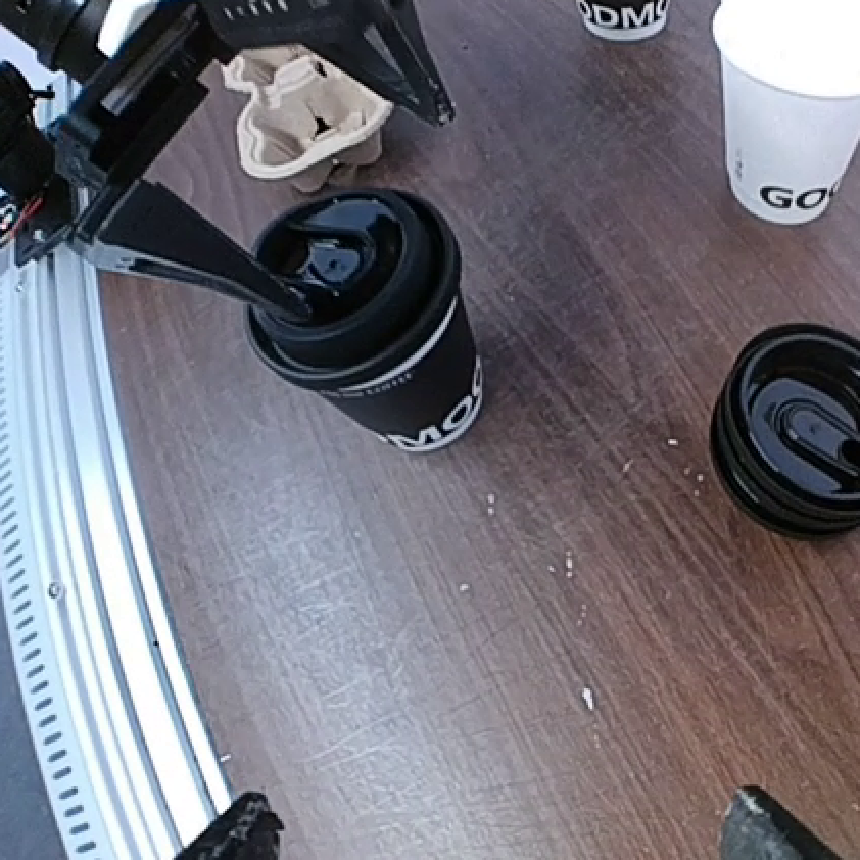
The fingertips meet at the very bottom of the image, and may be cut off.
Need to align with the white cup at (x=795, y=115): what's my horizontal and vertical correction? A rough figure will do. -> 135 mm to the right; 124 mm up.
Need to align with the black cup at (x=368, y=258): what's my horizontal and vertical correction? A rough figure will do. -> 46 mm to the left; 58 mm up.
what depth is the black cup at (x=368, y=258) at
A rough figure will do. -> 242 mm.
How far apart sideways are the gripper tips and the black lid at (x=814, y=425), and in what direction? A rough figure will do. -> 137 mm to the right.
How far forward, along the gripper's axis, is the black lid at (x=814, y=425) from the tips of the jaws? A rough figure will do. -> 198 mm.
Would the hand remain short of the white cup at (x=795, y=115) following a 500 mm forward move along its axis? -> No.
